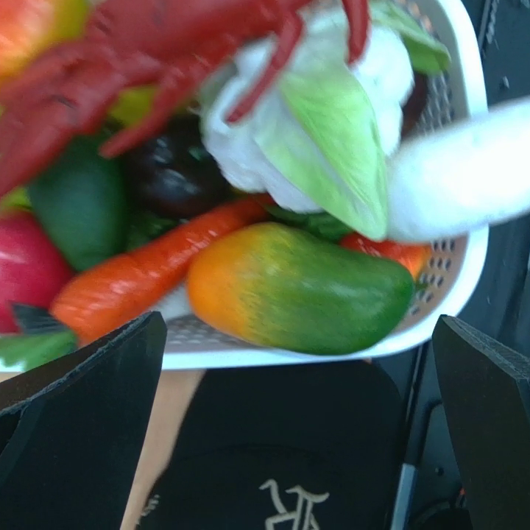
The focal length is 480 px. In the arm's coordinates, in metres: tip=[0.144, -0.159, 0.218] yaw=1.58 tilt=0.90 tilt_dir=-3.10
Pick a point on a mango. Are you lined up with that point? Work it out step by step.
Mango: at (300, 289)
Where the gripper would land, going straight down: (307, 312)
Error right in the image: about -0.004 m
Error up in the image: about 0.012 m
Image right, in the arm's axes = (cos(yaw), sin(yaw)) = (cos(1.58), sin(1.58)) = (-0.009, 1.000)
Image up, in the arm's axes = (-sin(yaw), cos(yaw)) = (-1.000, -0.009)
Move = error right * image right + error up * image up = -0.004 * (-0.009, 1.000) + 0.012 * (-1.000, -0.009) = (-0.012, -0.004) m
Target = tip + move = (0.144, -0.159) + (-0.012, -0.004) = (0.132, -0.163) m
Length of the move = sqrt((-0.012)^2 + (-0.004)^2) = 0.013 m
Lined up (within 0.02 m)? 0.013 < 0.02, so yes
